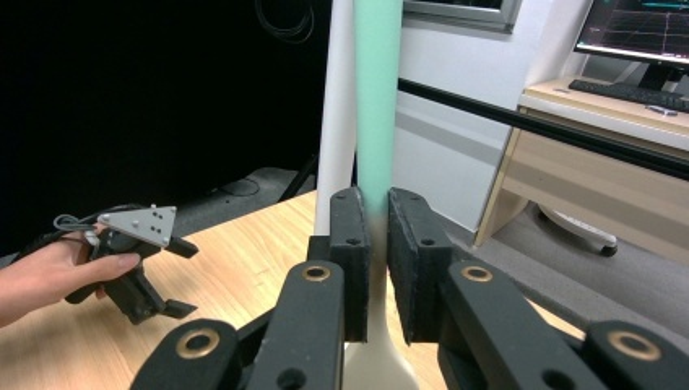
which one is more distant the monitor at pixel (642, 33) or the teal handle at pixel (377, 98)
The monitor

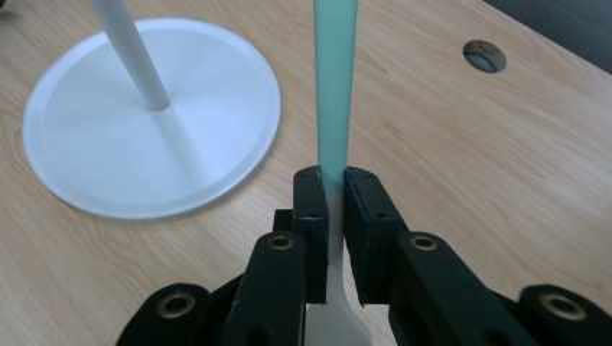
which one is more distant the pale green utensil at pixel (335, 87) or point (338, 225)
Point (338, 225)

